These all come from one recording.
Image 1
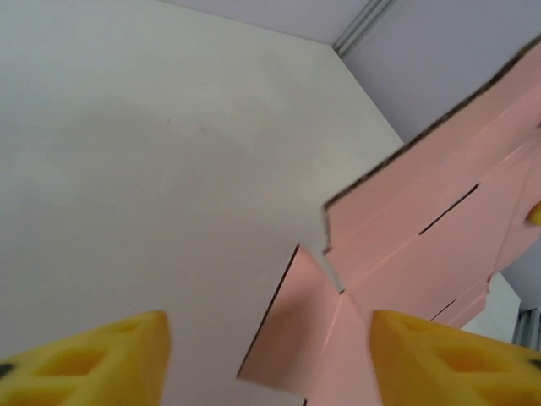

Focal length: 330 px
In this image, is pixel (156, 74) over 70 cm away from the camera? nope
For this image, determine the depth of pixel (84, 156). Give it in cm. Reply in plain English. 27.6 cm.
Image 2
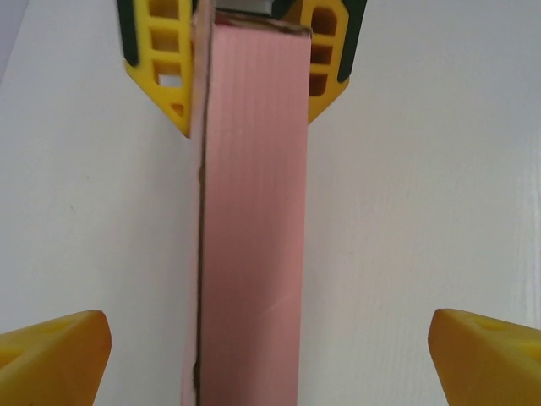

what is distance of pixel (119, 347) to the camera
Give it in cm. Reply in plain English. 31.9 cm, roughly.
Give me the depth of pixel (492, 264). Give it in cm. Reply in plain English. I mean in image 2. The depth is 22.8 cm.
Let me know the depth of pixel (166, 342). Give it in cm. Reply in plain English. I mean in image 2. The camera is 30.3 cm from pixel (166, 342).
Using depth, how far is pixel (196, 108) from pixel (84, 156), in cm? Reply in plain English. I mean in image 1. Around 15.4 cm, point to point.
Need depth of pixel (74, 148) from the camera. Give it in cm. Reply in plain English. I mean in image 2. Roughly 40.5 cm from the viewpoint.
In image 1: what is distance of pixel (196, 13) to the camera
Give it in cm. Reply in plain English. It's 51.7 cm away.
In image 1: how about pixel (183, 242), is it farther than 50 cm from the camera nope
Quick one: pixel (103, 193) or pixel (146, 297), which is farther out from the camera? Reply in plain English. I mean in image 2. Pixel (103, 193) is the farther one.
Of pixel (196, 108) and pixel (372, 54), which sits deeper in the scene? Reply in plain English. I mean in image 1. Looks like pixel (372, 54).
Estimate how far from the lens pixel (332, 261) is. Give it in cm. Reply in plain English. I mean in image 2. I'd estimate 26.7 cm.
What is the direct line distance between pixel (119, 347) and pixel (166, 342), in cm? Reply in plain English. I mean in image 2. It's about 5.5 cm.
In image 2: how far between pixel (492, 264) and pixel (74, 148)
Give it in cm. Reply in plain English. 44.6 cm or so.
